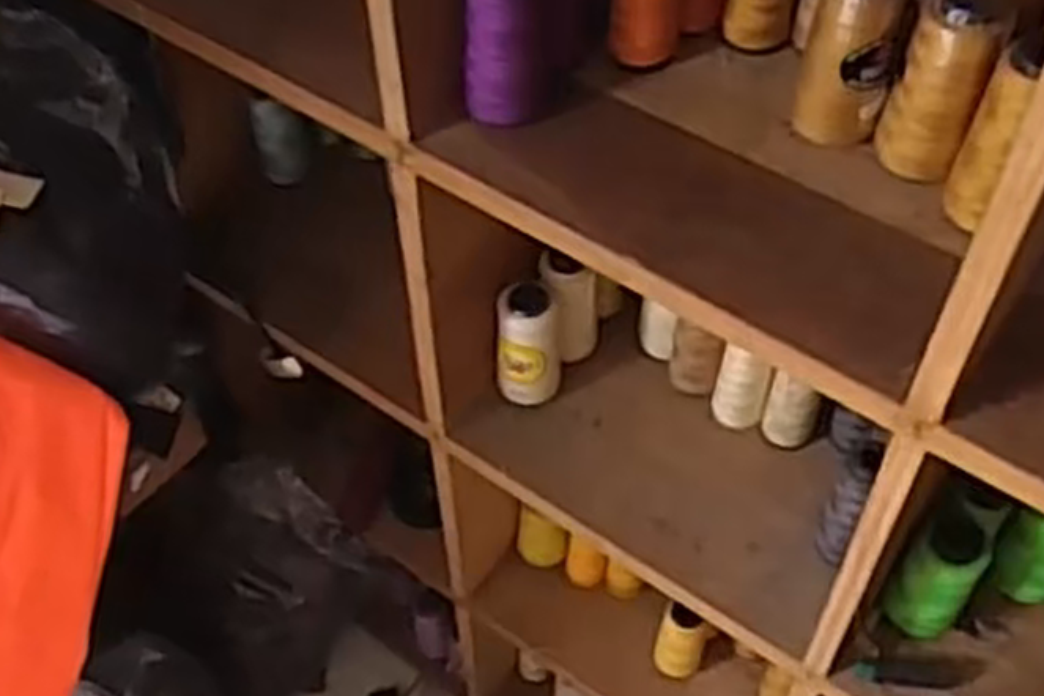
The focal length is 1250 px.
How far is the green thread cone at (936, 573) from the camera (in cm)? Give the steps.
Edges: (972, 516), (902, 635)
Real span: about 9.3 cm
Span in pixels = sqrt((972 - 902)^2 + (635 - 516)^2) = 138 px
Distance from the camera = focal length * real span / span in pixels = 1250 * 9.3 / 138 = 84.2 cm
